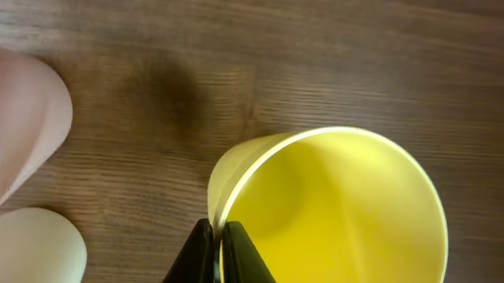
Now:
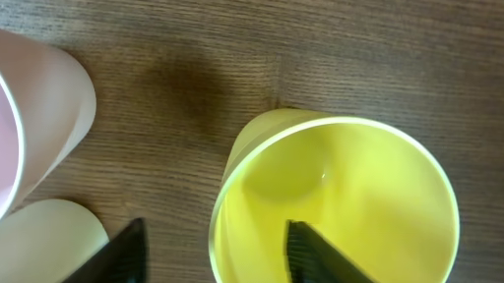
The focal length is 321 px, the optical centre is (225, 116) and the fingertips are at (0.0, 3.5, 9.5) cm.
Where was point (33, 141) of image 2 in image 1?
[7, 151]
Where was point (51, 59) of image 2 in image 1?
[26, 69]
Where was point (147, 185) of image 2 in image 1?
[123, 191]
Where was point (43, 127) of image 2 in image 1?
[17, 136]
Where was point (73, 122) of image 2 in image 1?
[48, 131]
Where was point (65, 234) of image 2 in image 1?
[41, 242]
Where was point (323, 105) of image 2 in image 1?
[294, 112]
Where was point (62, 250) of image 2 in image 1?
[38, 258]
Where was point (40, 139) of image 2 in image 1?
[14, 148]
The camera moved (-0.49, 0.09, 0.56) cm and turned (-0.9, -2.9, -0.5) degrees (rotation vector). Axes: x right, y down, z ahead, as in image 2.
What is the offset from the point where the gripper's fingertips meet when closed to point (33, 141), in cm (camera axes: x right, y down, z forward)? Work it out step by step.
In image 1: (7, 151)
Lens distortion: small
With the camera's turn undone = (7, 151) rotated by (0.9, 2.9, 0.5) degrees = (30, 143)
Shift in x = 30 - 33 = -3 px, too small to triangulate
Estimated depth: about 9.2 cm
Right of the camera = (x - centre x) * depth / focal length = (33 - 225) * 9.2 / 321 = -5.5 cm
Down from the camera = (y - centre y) * depth / focal length = (141 - 116) * 9.2 / 321 = 0.7 cm
Offset = (right, down, depth) - fingertips = (-5.5, 0.7, 9.2) - (0.0, 3.5, 9.5) = (-5.5, -2.8, -0.3) cm
Between the fingers? no
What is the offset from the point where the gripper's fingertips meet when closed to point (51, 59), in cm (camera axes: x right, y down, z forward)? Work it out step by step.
In image 1: (26, 69)
Lens distortion: small
With the camera's turn undone = (26, 69) rotated by (0.9, 2.9, 0.5) degrees = (48, 64)
Shift in y = 64 - 59 = 5 px, too small to triangulate
Estimated depth: about 12.2 cm
Right of the camera = (x - centre x) * depth / focal length = (51 - 225) * 12.2 / 321 = -6.6 cm
Down from the camera = (y - centre y) * depth / focal length = (59 - 116) * 12.2 / 321 = -2.2 cm
Offset = (right, down, depth) - fingertips = (-6.6, -2.2, 12.2) - (0.0, 3.5, 9.5) = (-6.6, -5.7, 2.7) cm
Between the fingers? no
